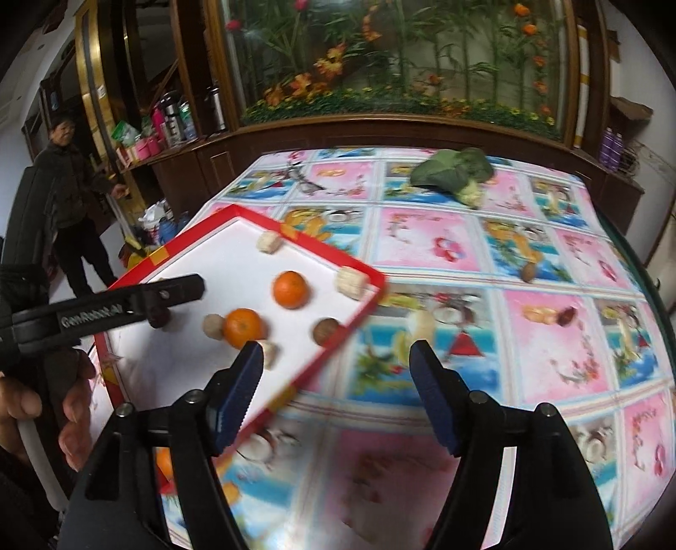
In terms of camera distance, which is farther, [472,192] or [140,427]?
[472,192]

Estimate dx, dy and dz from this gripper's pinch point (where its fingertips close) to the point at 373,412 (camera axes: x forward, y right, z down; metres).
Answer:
(0.033, 0.025, 0.055)

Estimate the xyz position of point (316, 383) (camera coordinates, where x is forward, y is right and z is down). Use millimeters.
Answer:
(183, -14, 77)

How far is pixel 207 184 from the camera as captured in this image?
1.221 meters

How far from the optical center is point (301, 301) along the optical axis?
0.220 metres

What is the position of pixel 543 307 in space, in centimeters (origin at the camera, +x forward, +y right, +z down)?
(19.9, 21.0, 2.9)

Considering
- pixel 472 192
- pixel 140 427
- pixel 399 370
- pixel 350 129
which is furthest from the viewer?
pixel 350 129

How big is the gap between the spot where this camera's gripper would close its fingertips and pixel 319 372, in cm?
7.0

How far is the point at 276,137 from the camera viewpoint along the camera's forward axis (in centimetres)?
111.4

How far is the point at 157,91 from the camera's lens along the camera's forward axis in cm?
113.1

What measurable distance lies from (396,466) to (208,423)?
0.128m

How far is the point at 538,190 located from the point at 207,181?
1.411 metres

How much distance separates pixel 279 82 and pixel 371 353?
129.9cm

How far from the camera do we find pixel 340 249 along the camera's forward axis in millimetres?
291

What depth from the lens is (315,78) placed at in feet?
2.980

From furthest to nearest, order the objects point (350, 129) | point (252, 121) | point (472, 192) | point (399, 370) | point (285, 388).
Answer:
point (252, 121) > point (350, 129) > point (472, 192) > point (399, 370) > point (285, 388)

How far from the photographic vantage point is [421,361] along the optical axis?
9.7 centimetres

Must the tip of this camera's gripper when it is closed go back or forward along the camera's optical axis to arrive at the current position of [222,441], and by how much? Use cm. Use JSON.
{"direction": "back", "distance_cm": 6.6}

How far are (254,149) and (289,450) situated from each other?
53.03 inches

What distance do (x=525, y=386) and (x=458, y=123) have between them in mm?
1110

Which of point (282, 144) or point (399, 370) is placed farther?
point (282, 144)

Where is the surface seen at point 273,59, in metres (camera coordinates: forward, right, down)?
(0.891, -0.294, -1.050)

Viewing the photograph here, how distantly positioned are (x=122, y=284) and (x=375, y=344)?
30.1 cm

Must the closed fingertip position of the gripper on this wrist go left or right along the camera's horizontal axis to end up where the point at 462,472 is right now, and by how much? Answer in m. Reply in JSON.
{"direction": "right", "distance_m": 0.030}

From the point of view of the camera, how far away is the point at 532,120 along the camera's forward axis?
2.531 feet

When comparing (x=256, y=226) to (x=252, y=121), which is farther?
(x=252, y=121)

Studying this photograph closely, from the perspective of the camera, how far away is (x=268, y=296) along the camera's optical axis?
0.240 m
